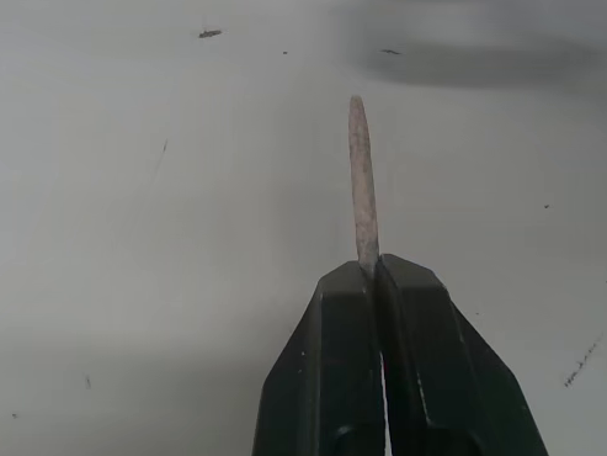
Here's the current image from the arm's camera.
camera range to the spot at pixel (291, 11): 16.9 centimeters
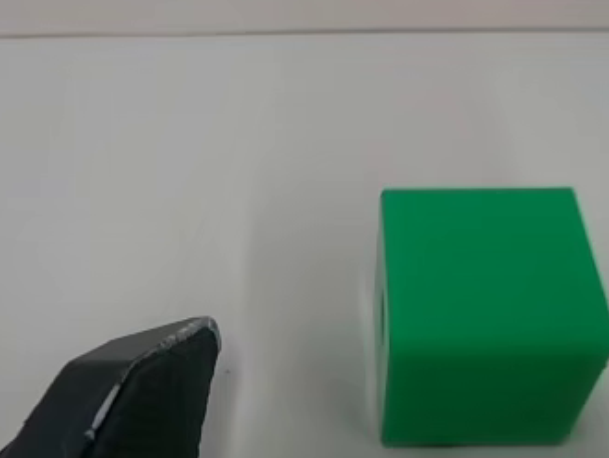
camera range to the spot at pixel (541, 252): 9.5 centimeters
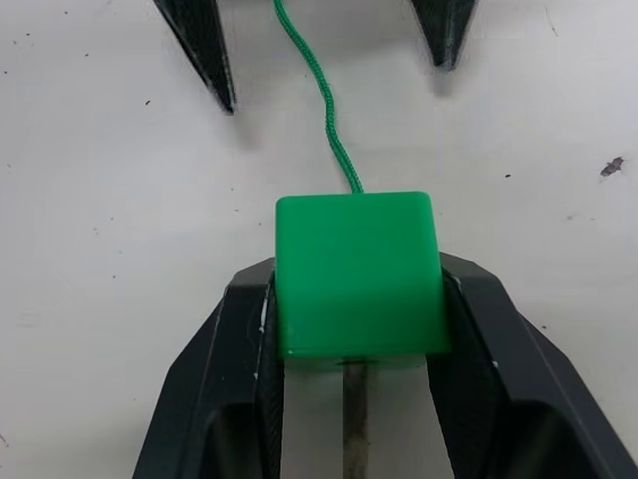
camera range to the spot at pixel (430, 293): 7.5 centimeters
